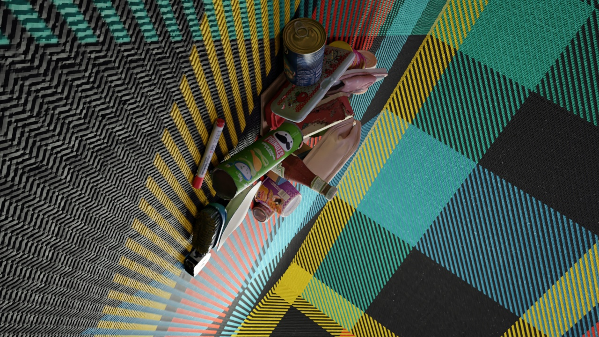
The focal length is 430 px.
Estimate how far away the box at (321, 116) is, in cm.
100.6
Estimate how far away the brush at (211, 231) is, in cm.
93.2
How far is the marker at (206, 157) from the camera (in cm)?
74.6
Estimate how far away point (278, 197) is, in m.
1.18
